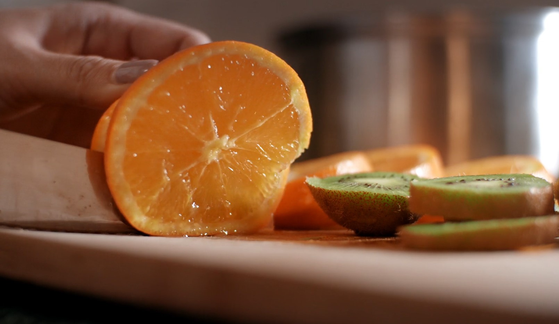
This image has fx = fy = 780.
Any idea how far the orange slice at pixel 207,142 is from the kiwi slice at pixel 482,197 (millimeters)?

100 mm

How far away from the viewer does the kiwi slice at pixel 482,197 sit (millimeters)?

247 mm

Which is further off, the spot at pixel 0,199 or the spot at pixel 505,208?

The spot at pixel 0,199

